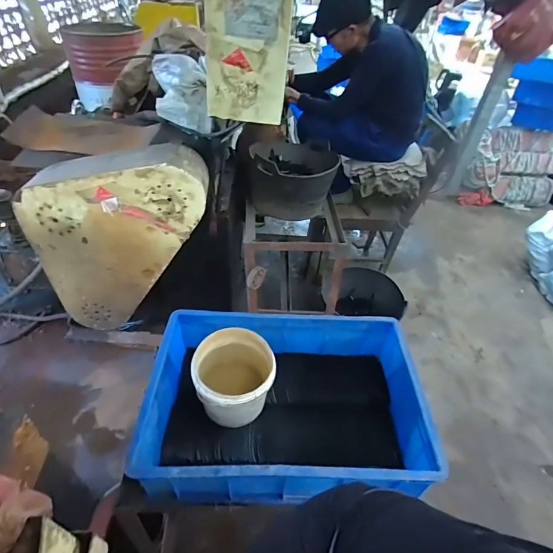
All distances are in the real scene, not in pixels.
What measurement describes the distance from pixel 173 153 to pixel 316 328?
2.198ft

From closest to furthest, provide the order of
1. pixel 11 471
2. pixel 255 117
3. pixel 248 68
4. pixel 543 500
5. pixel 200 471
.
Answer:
pixel 200 471 → pixel 11 471 → pixel 248 68 → pixel 255 117 → pixel 543 500

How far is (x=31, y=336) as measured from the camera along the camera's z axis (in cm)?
159.7

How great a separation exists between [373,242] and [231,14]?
1691 mm

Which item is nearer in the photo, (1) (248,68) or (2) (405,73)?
(1) (248,68)

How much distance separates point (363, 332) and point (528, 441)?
1.182m

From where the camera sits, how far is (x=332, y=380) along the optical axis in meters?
0.850

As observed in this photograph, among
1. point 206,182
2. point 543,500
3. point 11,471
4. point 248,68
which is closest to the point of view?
point 11,471

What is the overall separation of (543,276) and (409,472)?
2131 mm

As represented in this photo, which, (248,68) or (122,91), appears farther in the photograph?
(122,91)

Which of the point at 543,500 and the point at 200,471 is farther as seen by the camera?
the point at 543,500

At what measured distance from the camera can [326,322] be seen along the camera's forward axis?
0.809 m

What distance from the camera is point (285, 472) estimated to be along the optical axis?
55.7cm

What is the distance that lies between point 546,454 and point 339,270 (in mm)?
1135

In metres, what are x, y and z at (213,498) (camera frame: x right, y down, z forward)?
(-0.115, 0.403, 0.639)

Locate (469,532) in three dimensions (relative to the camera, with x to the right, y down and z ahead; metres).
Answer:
(0.116, 0.155, 0.213)

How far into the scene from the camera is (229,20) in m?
0.813

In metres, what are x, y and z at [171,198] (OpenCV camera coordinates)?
(-0.317, -0.234, 1.061)

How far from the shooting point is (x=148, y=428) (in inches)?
24.11

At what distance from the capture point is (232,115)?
0.953m

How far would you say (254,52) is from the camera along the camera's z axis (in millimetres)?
846

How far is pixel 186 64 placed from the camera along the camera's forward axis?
117.4cm

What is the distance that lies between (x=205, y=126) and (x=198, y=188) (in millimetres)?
251
